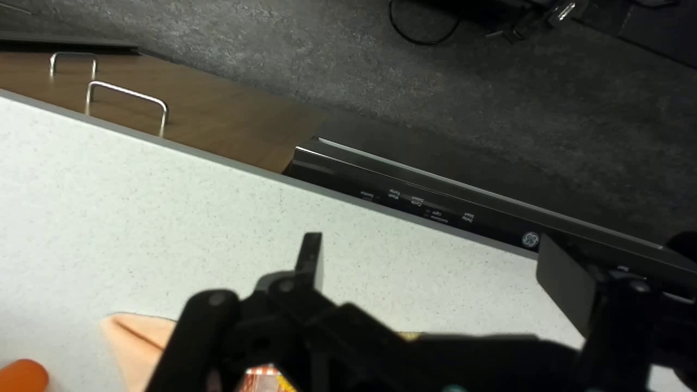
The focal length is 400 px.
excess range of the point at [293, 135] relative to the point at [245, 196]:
27.2 cm
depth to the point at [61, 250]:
48.7 cm
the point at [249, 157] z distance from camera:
51.7 cm
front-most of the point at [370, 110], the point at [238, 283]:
The point at [238, 283]
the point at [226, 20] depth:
130.9 cm
